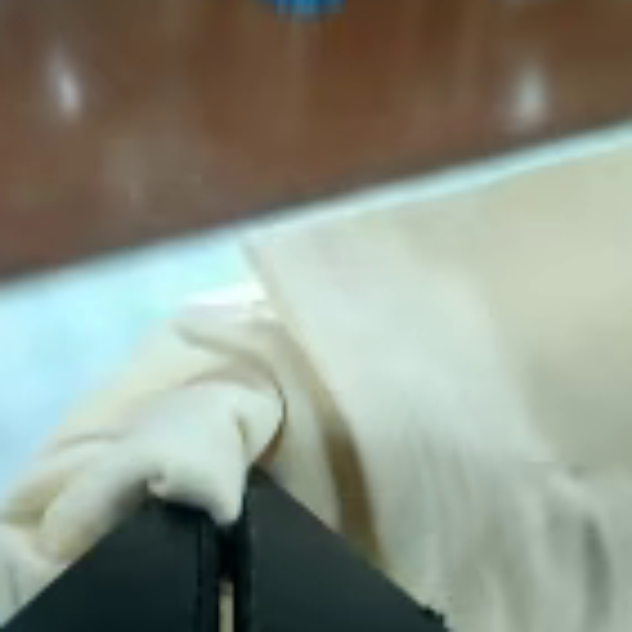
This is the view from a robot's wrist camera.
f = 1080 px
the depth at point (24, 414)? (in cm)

Maybe 80.5 cm.

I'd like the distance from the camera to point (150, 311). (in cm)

Roughly 88.9 cm.

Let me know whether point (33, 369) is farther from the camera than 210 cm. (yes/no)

no

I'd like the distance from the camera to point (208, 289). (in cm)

Depth: 91.3 cm.

